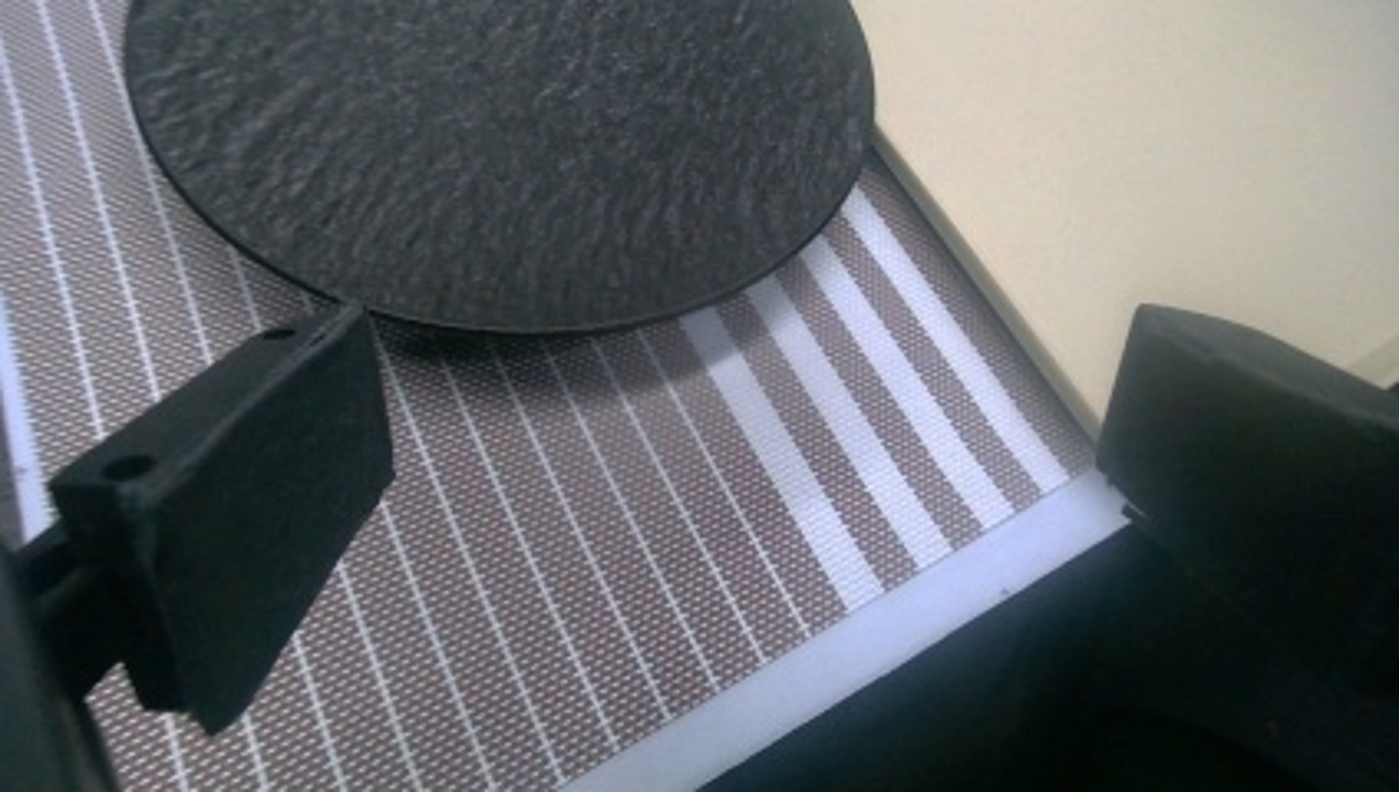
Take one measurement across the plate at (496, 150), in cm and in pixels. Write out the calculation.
Real size ≈ 18.1 cm
Opposite edges: (160, 166), (862, 166)
Size in the image = 862 - 160 = 702 px
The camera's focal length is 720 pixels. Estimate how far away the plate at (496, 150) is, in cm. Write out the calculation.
Depth = focal length · real size / size in the image = 720 · 18.1 / 702 = 18.6 cm
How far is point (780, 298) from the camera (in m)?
0.21
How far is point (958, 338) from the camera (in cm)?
21.6
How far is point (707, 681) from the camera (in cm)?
16.3
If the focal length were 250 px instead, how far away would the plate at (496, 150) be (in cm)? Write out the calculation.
Depth = focal length · real size / size in the image = 250 · 18.1 / 702 = 6.4 cm
